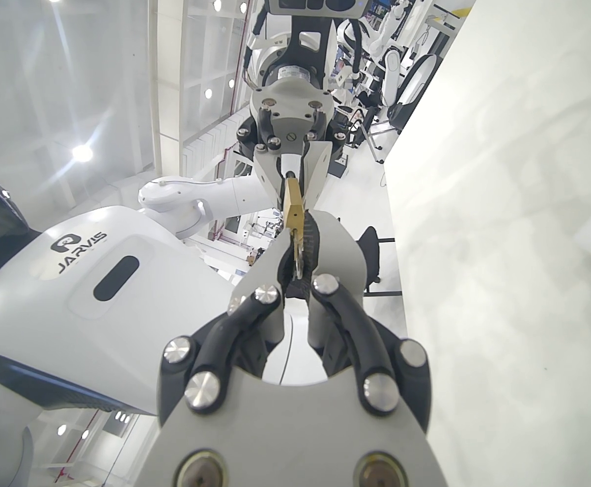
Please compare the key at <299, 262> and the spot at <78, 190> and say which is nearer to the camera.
key at <299, 262>
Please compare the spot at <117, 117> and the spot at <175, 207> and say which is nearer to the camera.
spot at <175, 207>
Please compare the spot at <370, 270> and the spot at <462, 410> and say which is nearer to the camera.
spot at <462, 410>
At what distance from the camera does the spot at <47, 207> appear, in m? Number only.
2.78
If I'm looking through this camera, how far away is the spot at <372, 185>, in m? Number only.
3.14
